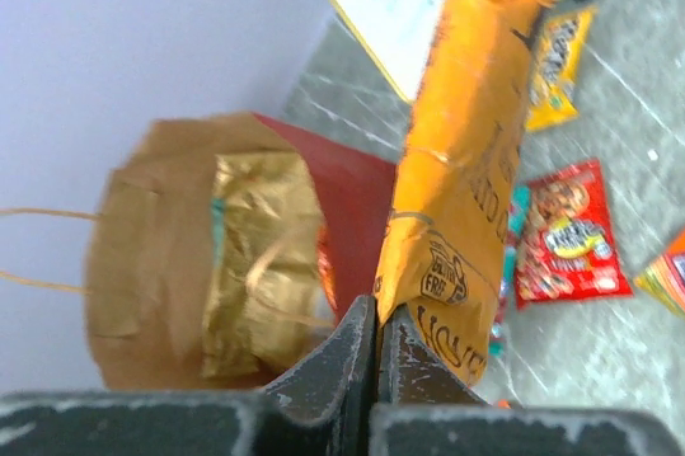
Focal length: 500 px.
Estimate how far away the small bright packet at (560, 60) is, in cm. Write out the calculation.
Physical size ≈ 12.5 cm
Endpoints: (549, 126), (569, 13)
Size in pixels = √((569 - 549)² + (126 - 13)²) = 115 px
Distance from the camera = focal length · physical size / size in pixels = 500 · 12.5 / 115 = 54.3 cm
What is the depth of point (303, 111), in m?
0.711
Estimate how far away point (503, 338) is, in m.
0.536
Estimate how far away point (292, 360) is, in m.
0.560
